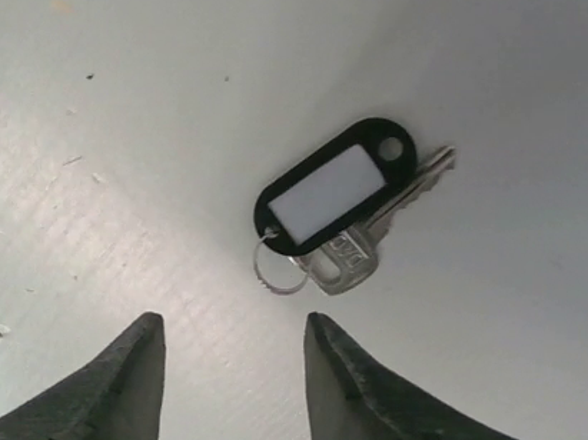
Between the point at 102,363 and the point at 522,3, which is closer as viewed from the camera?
the point at 102,363

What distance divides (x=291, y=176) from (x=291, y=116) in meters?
0.016

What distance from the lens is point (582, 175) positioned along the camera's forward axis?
172 millimetres

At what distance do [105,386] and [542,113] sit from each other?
0.430 ft

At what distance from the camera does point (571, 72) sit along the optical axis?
16.4 cm

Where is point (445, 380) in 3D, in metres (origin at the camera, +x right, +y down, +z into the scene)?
(0.046, 0.050, 0.191)

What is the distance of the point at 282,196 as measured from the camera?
0.562 feet

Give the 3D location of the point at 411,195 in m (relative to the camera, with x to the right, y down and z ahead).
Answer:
(0.031, -0.007, 0.172)

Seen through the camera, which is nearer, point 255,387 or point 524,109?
point 524,109

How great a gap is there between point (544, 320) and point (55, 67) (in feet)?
0.510

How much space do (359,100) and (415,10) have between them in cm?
2.5

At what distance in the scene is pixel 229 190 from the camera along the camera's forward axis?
0.563 feet

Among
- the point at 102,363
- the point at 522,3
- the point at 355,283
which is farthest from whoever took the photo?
the point at 355,283

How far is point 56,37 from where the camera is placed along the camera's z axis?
0.158 metres

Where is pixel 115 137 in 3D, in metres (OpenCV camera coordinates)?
(-0.049, -0.023, 0.167)

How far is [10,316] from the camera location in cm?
18.3

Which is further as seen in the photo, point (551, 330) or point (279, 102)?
point (551, 330)

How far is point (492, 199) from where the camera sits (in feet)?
0.570

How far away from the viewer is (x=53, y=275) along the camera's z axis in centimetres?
17.9

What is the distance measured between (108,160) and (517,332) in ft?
0.422

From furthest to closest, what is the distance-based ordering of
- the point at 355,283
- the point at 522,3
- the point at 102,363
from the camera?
the point at 355,283, the point at 522,3, the point at 102,363

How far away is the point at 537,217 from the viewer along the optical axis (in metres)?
0.175
